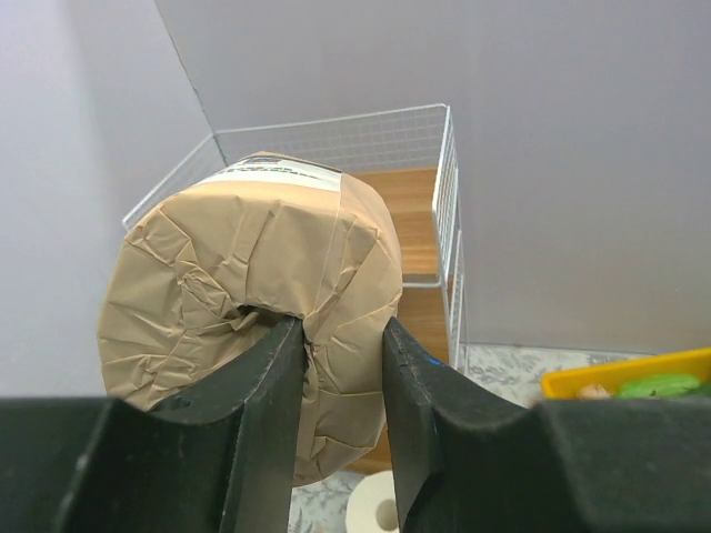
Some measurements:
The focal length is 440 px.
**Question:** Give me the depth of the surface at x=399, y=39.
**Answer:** The camera is 51.9cm from the surface at x=399, y=39.

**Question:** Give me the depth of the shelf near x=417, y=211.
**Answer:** The camera is 44.0cm from the shelf near x=417, y=211.

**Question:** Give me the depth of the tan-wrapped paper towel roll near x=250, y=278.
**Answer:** The camera is 12.9cm from the tan-wrapped paper towel roll near x=250, y=278.

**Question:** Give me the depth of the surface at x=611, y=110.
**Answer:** The camera is 50.8cm from the surface at x=611, y=110.

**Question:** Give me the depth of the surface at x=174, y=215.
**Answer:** The camera is 12.6cm from the surface at x=174, y=215.

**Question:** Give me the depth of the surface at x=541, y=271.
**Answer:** The camera is 67.9cm from the surface at x=541, y=271.

